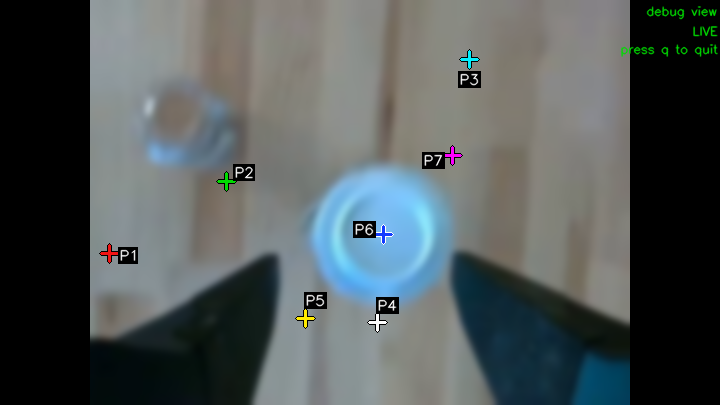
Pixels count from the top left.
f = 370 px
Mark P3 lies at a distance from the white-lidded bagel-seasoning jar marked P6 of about 16.2 cm.
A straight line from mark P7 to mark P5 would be 13.6 cm long.
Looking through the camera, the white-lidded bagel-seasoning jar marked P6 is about 11.8 cm away.
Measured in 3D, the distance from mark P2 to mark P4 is 12.7 cm.
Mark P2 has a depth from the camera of 21.3 cm.
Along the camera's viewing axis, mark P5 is 22.3 cm out.
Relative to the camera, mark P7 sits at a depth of 23.2 cm.
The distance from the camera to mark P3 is 23.1 cm.
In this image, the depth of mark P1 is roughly 20.5 cm.
